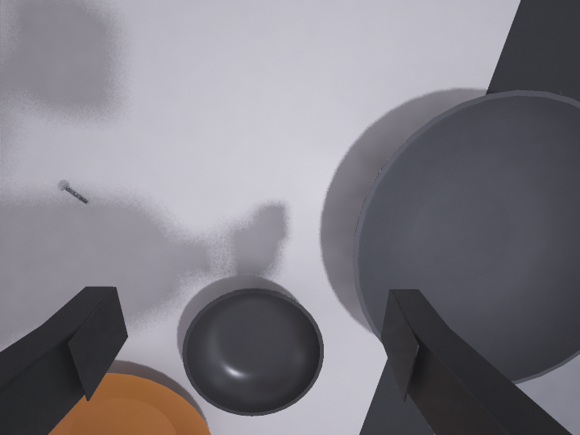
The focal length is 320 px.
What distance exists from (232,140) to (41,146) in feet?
0.422

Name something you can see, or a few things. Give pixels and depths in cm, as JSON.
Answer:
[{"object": "bolt", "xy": [65, 187], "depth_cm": 21.6}, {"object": "bowl", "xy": [253, 352], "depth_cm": 24.8}]

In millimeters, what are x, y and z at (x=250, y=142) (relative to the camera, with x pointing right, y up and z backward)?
(-27, 52, -222)

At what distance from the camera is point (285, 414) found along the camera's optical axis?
264 mm

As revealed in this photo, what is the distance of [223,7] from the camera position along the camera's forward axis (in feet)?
0.674

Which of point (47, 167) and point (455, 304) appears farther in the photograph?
point (455, 304)

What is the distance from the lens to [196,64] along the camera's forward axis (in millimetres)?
211

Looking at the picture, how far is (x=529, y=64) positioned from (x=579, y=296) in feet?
0.553

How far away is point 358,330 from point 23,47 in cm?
30.6

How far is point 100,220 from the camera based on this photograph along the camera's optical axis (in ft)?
0.742

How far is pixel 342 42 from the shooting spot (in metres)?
0.213

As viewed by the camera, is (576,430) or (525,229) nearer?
(525,229)

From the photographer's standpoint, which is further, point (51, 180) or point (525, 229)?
point (525, 229)

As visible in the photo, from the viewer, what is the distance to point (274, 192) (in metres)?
0.229

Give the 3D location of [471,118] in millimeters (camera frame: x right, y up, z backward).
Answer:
(114, 62, -198)

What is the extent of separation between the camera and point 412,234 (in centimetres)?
23.7

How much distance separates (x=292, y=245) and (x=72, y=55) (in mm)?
194

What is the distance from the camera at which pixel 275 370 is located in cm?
25.0
